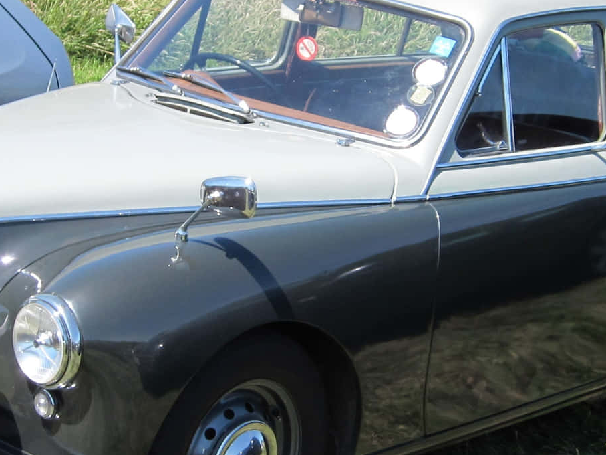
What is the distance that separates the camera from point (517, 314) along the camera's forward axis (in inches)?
156

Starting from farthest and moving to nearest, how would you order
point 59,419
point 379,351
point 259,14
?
point 259,14, point 379,351, point 59,419

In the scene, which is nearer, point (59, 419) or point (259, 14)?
point (59, 419)

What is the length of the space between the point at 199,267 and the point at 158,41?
165 centimetres

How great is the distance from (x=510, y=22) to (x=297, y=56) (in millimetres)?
724

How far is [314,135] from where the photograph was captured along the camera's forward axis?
397 cm

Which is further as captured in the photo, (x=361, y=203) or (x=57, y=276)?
(x=361, y=203)

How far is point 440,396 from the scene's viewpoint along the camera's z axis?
3832 millimetres

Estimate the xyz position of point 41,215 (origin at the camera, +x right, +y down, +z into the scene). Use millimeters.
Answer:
(-713, -34, 3391)

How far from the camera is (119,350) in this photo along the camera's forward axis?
3006 mm

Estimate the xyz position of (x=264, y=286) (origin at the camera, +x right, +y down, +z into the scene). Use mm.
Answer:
(-101, 157, 3293)

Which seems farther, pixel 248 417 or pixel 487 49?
pixel 487 49

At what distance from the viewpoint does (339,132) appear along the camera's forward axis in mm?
3984

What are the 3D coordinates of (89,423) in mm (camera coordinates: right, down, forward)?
(-520, 475, 3018)

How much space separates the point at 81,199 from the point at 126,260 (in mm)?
401

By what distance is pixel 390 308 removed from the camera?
11.8 feet

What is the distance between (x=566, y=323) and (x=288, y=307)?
4.05ft

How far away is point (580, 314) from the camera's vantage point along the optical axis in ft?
13.7

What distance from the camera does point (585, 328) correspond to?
4225 mm

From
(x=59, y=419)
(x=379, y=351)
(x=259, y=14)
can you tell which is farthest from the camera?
(x=259, y=14)

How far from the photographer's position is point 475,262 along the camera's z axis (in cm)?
383

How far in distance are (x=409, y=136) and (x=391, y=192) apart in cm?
25

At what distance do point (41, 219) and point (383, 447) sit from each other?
1.22m
